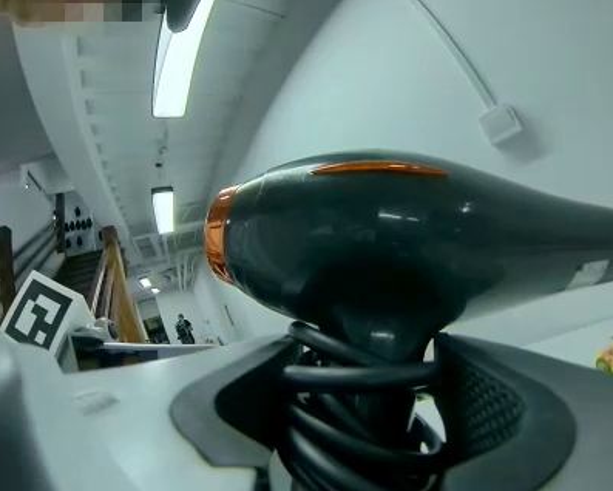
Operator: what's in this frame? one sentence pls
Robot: A wide-angle wrist view of a dark hair dryer with copper-orange trim and its black cord wrapped around the handle, between two black gripper fingers, with a white room and ceiling lights behind.
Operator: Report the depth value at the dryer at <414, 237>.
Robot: The z-distance from the camera to the dryer at <414, 237> is 7.0 centimeters.
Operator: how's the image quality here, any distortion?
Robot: Fairly clear, strong fisheye distortion
